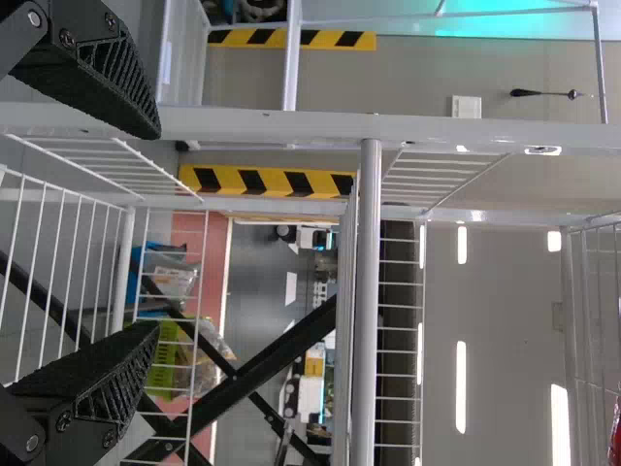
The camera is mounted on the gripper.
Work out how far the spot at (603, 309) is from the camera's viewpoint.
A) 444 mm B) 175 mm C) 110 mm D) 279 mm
A) 444 mm
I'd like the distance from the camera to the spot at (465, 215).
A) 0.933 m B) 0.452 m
B) 0.452 m
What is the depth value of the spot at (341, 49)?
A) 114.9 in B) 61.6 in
B) 61.6 in
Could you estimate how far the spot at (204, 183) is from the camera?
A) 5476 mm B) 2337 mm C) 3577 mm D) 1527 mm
D) 1527 mm
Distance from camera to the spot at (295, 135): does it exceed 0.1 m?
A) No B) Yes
B) Yes
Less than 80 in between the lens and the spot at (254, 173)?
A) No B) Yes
B) Yes
